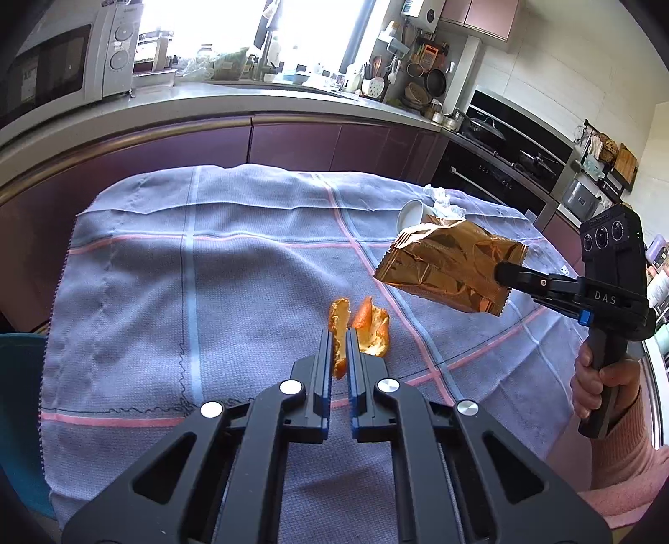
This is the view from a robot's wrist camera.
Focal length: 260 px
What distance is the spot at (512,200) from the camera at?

The estimated depth of the spot at (512,200) from the camera is 1394 mm.

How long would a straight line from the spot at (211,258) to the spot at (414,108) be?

The vector from the spot at (211,258) to the spot at (414,108) has a length of 2213 mm.

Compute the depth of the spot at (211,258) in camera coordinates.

From the lens, the spot at (211,258) is about 179 mm away.

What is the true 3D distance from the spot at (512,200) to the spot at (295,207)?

Between the spot at (512,200) and the spot at (295,207), the distance is 1709 mm.

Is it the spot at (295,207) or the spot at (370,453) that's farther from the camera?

In this photo, of the spot at (295,207) and the spot at (370,453), the more distant one is the spot at (295,207).

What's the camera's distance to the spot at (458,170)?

The spot at (458,170) sits 1524 mm from the camera.

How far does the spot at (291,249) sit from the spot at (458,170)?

The distance separating the spot at (458,170) and the spot at (291,249) is roughly 1696 mm.

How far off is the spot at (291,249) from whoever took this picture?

The depth of the spot at (291,249) is 220 mm.

